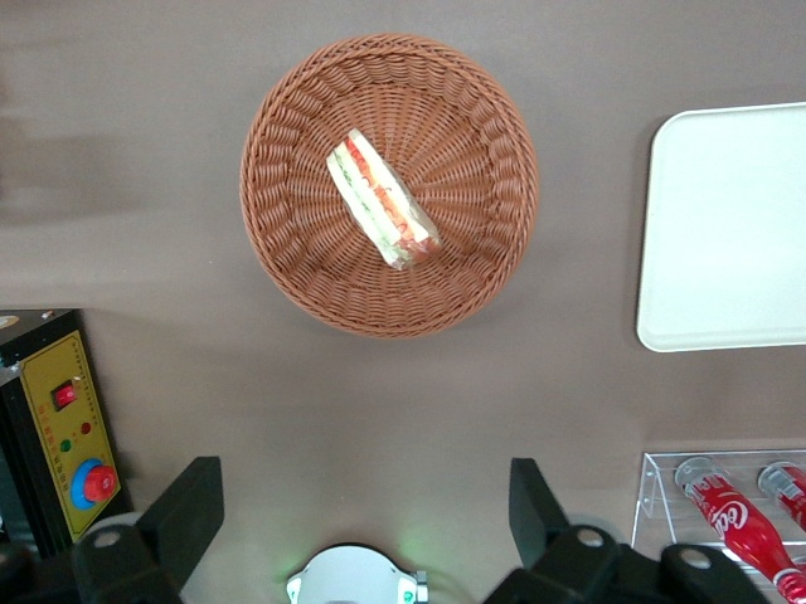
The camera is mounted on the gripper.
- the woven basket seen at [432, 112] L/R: right
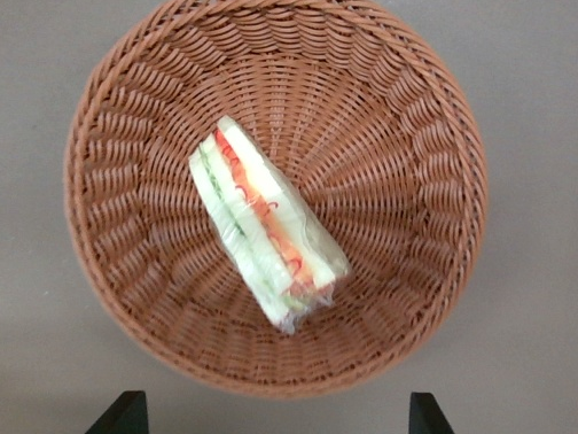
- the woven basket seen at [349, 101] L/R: right
